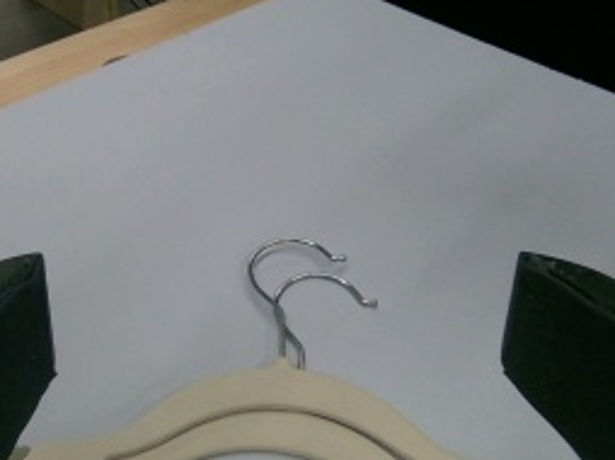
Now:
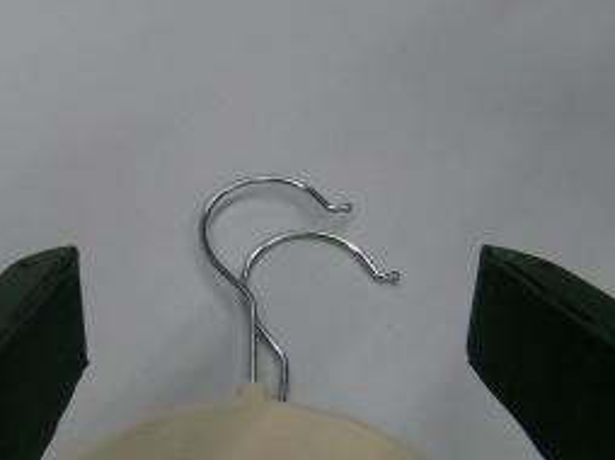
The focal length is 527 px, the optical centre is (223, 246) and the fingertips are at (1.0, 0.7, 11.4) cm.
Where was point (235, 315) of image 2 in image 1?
[270, 322]
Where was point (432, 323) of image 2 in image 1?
[400, 333]
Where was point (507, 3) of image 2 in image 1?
[464, 121]
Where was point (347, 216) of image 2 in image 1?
[343, 264]
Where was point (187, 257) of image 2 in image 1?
[239, 287]
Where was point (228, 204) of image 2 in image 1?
[266, 255]
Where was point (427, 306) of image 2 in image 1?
[400, 323]
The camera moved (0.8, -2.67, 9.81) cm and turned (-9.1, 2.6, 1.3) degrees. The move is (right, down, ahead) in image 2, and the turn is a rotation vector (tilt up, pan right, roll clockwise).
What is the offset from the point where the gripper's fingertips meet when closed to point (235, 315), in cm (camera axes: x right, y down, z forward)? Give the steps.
Match in image 1: (270, 322)
Lens distortion: small
Without the rotation = (270, 322) rotated by (9.1, -2.6, -1.3) degrees = (246, 237)
Parallax in y = 237 - 315 = -78 px
Pixels from centre = 237 - 246 = -9 px
Depth = (focal length * move down - pixels from centre * move ahead) / parallax = (527 * (-2.67) - (-9) * 9.81) / (-78) = (-1407.09 - (-88.29)) / (-78) = -1318.8 / (-78) = 16.9 cm
Right of the camera = (x - centre x) * depth / focal length = (235 - 223) * 16.9 / 527 = 0.4 cm
Down from the camera = (y - centre y) * depth / focal length = (315 - 246) * 16.9 / 527 = 2.2 cm
From the fingertips = (right, down, depth) - fingertips = (0.4, 2.2, 16.9) - (1.0, 0.7, 11.4) = (-0.6, 1.5, 5.5) cm
If I closed now, would that point be between the fingertips? no
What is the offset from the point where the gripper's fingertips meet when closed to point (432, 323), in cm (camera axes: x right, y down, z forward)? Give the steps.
Match in image 1: (400, 333)
Lens distortion: small
Without the rotation = (400, 333) rotated by (9.1, -2.6, -1.3) degrees = (373, 244)
Parallax in y = 244 - 323 = -79 px
Pixels from centre = 244 - 246 = -2 px
Depth = (focal length * move down - pixels from centre * move ahead) / parallax = (527 * (-2.67) - (-2) * 9.81) / (-79) = (-1407.09 - (-19.62)) / (-79) = -1387.47 / (-79) = 17.6 cm
Right of the camera = (x - centre x) * depth / focal length = (432 - 223) * 17.6 / 527 = 7.0 cm
Down from the camera = (y - centre y) * depth / focal length = (323 - 246) * 17.6 / 527 = 2.6 cm
From the fingertips = (right, down, depth) - fingertips = (7.0, 2.6, 17.6) - (1.0, 0.7, 11.4) = (6.0, 1.9, 6.2) cm
If I closed now, would that point be between the fingertips? no
